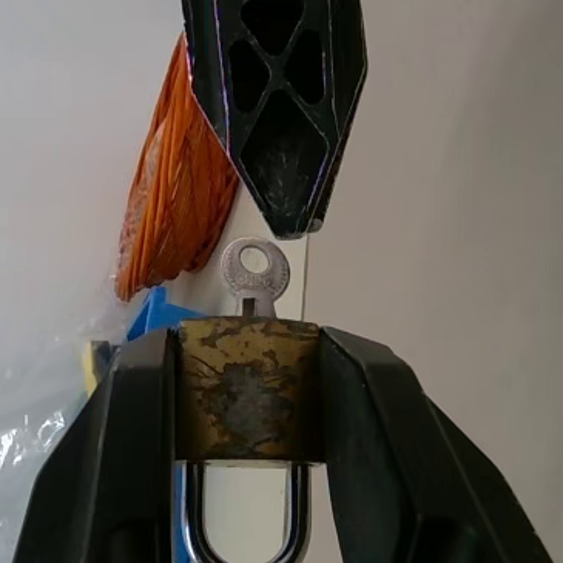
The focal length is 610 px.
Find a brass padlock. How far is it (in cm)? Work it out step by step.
Pixel: (246, 392)
Endpoints: (247, 459), (250, 318)
Size in pixels = √((250 − 247)² + (459 − 318)²) = 141 px
Real size ≈ 2.2 cm
Distance from the camera = focal length × real size ÷ size in pixels = 610 × 2.2 ÷ 141 = 9.5 cm
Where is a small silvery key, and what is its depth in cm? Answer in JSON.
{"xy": [252, 275], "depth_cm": 10.2}
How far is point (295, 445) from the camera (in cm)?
9.2
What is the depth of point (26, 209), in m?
0.698
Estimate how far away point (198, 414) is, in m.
0.092
